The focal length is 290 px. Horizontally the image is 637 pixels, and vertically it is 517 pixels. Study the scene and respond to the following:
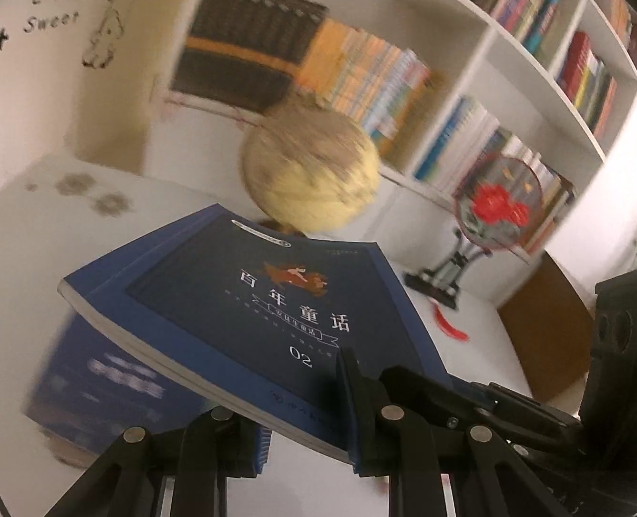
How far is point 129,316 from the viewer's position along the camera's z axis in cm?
8.3

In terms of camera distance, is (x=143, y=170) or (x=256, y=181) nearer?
(x=256, y=181)

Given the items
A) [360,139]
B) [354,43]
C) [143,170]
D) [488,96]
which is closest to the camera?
[360,139]

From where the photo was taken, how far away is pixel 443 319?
0.574 metres

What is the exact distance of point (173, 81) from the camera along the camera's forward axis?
0.416 metres

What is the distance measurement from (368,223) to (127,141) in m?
2.518

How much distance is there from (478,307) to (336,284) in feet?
2.290

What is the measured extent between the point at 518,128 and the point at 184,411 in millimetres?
975

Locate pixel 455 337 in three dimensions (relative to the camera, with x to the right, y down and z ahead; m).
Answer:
(0.292, 0.162, 0.558)

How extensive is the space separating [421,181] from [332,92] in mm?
264

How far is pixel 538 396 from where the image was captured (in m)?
0.515

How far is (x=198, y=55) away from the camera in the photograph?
0.393m

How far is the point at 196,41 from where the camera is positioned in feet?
1.229

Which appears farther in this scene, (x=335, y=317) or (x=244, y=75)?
(x=244, y=75)

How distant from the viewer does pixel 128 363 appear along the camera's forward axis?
0.213 m

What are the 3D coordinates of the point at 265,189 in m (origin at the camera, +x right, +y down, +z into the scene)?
(-0.069, -0.092, 0.376)

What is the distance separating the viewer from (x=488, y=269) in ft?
2.301

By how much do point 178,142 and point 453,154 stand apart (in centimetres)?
55.8

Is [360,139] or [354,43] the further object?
[354,43]

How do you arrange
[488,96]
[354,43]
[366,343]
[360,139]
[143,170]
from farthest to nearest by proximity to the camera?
[488,96] > [143,170] > [354,43] > [360,139] > [366,343]

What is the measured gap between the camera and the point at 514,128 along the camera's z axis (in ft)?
2.126

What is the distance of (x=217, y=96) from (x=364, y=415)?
0.535 meters

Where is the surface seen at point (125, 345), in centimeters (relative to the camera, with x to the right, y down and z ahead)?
(-6.2, 2.7, 7.6)
